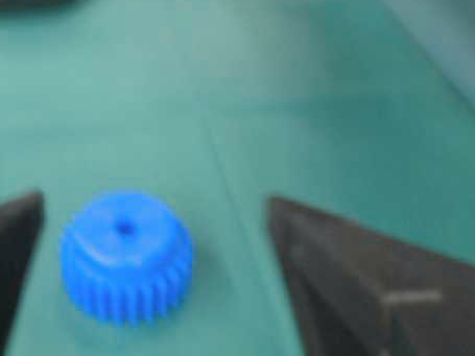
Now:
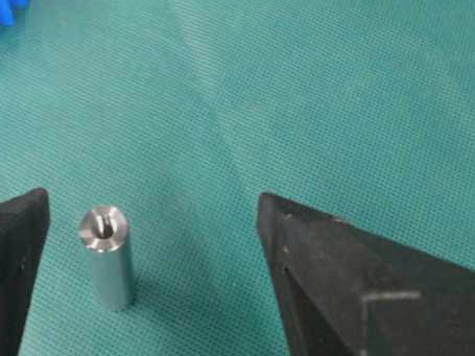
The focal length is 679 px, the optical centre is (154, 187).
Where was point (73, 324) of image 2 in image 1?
out of view
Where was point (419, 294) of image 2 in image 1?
on the gripper
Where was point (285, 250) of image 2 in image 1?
on the gripper
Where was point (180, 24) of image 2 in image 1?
[277, 322]
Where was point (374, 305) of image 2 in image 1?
on the gripper
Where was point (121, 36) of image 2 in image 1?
[241, 324]
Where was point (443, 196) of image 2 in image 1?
out of view
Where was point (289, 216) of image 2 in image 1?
on the gripper
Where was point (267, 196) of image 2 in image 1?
on the gripper
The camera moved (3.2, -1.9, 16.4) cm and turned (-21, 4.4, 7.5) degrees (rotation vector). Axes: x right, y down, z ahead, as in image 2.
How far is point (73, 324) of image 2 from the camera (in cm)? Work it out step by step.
Match in image 1: out of view, so can't triangulate
Estimated depth ≈ 19.2 cm
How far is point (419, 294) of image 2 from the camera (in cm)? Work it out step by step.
Match in image 1: it moves with the camera, so can't triangulate
Estimated depth ≈ 9.4 cm
